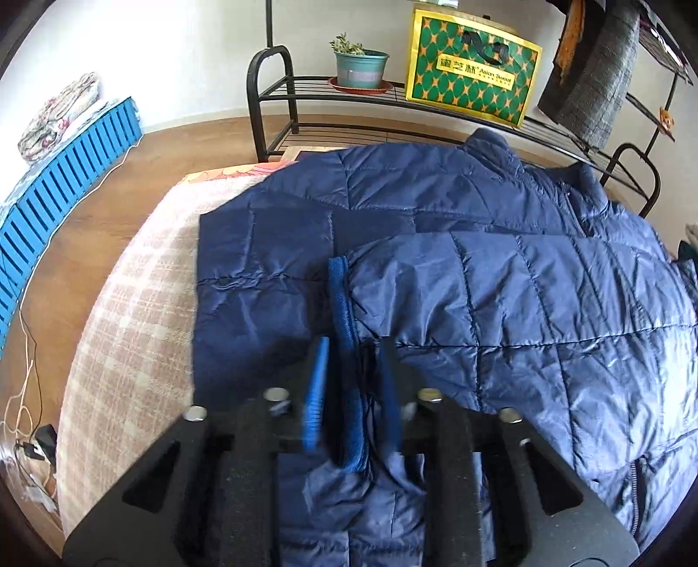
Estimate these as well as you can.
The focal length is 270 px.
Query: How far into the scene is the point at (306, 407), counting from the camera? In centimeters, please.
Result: It's 7.9cm away.
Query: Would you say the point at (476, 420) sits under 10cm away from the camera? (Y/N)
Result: Y
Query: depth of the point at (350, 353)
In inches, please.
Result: The depth is 5.6in.
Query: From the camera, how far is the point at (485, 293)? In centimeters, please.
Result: Maybe 16.8cm.
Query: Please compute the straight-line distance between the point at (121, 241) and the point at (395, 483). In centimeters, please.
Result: approx 102.8cm
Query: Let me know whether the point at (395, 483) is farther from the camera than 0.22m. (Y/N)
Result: N
